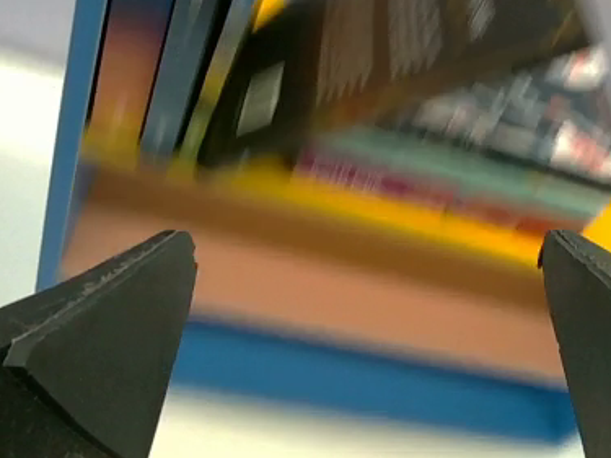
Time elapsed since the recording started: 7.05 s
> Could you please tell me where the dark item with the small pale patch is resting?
It is leaning on the shelf next to other books.
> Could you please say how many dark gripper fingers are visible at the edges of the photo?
Two gripper fingers
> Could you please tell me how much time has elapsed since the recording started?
The elapsed time is 7.05 s.
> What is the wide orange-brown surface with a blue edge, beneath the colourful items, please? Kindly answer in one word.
Shelf
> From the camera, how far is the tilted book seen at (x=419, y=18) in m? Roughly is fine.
0.32
